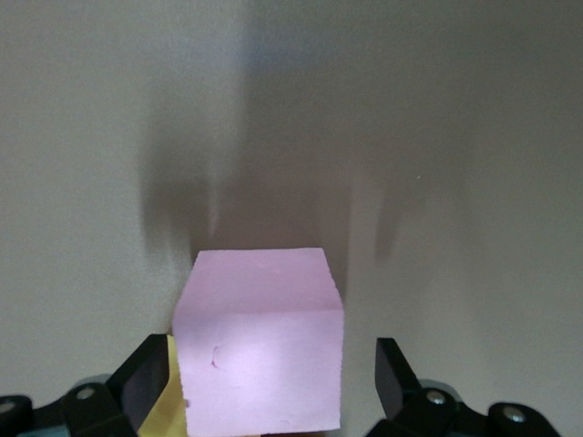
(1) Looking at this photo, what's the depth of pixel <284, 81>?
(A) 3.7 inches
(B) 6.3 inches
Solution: B
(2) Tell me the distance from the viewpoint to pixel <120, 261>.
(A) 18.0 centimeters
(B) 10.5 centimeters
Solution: A
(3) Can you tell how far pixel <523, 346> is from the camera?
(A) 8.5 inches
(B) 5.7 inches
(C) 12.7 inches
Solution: A
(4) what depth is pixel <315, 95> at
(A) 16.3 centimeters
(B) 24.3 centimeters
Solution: A
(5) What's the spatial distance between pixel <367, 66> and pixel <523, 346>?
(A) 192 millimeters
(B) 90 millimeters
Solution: A
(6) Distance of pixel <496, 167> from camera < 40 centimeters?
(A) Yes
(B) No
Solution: A
